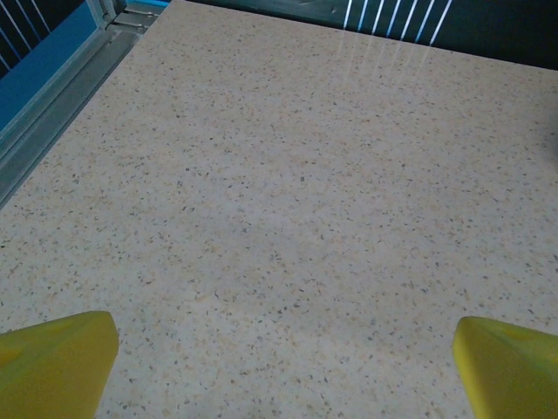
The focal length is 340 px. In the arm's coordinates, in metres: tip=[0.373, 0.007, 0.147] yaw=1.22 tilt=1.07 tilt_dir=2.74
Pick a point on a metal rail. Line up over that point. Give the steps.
Metal rail: at (52, 96)
Going straight down, the gripper lands at: (263, 390)
Gap right in the image ≈ -0.243 m
Gap up in the image ≈ 0.285 m
Image right, in the arm's axes = (cos(yaw), sin(yaw)) = (cos(1.22), sin(1.22)) = (0.344, 0.939)
Image up, in the arm's axes = (-sin(yaw), cos(yaw)) = (-0.939, 0.344)
Move = gap right × image right + gap up × image up = -0.243 × (0.344, 0.939) + 0.285 × (-0.939, 0.344) = (-0.351, -0.130) m
Target = tip + move = (0.373, 0.007) + (-0.351, -0.130) = (0.022, -0.123) m
Length of the move = √((-0.351)² + (-0.130)²) = 0.374 m
Lined up before moving (within 0.02 m)? 0.374 ≥ 0.02, so no
